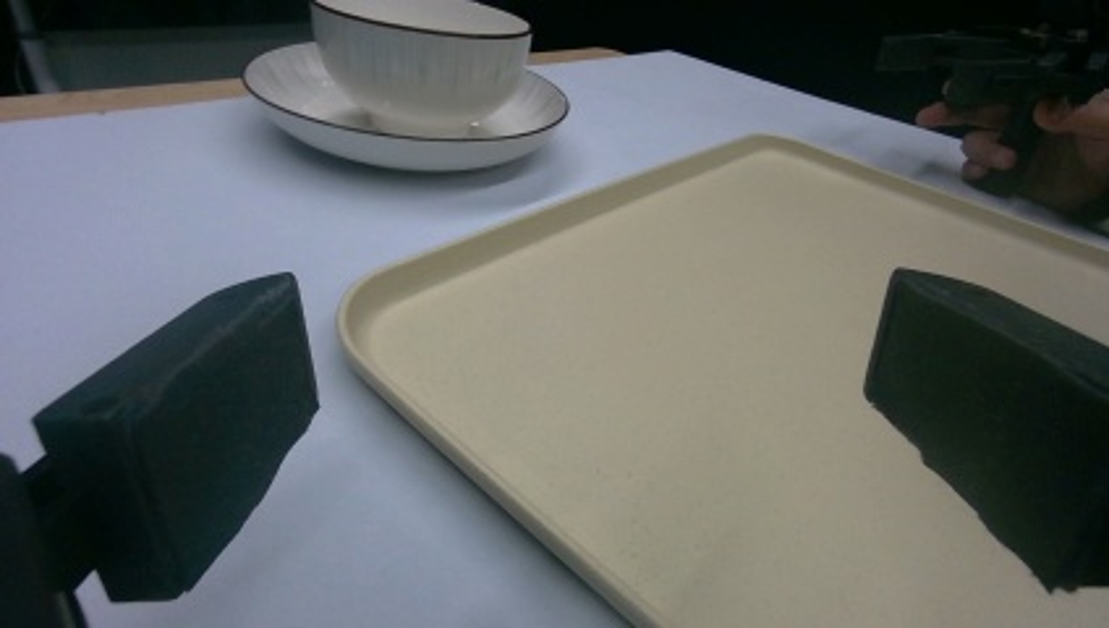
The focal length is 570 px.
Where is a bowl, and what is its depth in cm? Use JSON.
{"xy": [425, 58], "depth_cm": 26.2}
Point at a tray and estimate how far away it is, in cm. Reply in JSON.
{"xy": [618, 346], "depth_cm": 20.4}
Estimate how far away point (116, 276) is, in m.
0.191
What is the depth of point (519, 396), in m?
0.175
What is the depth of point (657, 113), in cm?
46.8
